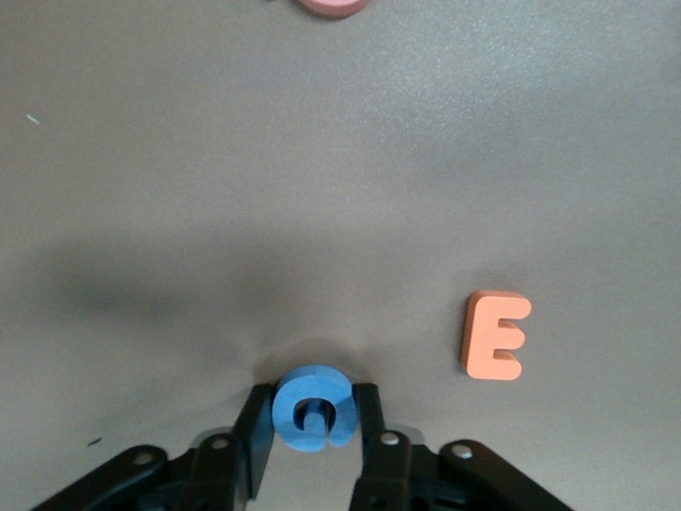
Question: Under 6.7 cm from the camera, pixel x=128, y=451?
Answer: No.

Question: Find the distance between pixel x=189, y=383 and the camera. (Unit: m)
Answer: Maybe 0.154 m.

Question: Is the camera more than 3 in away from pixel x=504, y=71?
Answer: Yes.

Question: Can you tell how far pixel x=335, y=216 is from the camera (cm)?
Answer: 14.4 cm from the camera.

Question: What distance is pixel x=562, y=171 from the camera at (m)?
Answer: That's 0.143 m.

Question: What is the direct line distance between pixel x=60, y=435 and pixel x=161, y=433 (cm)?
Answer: About 3.9 cm, straight-line.

